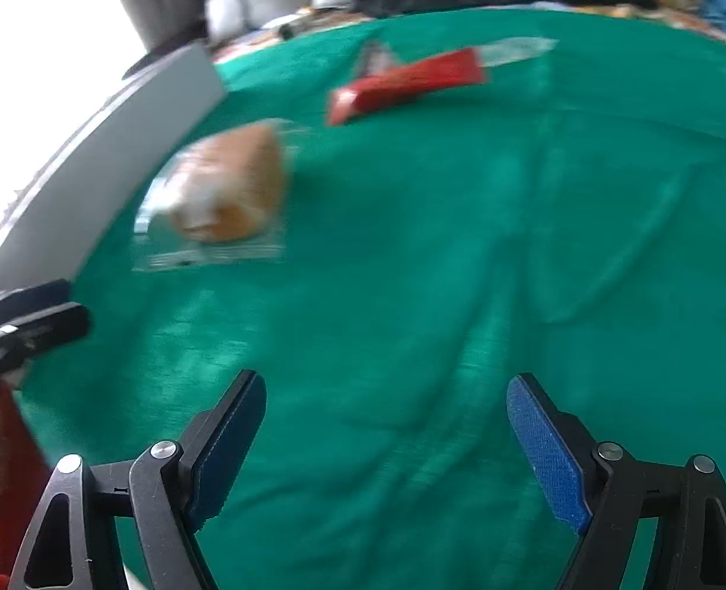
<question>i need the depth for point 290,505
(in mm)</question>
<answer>121 mm.</answer>
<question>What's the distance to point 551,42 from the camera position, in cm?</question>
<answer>27.3 cm.</answer>
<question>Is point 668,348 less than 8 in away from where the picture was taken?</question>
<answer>Yep.</answer>
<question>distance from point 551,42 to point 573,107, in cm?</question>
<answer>15.6 cm.</answer>
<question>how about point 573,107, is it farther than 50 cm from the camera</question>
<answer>Nope.</answer>
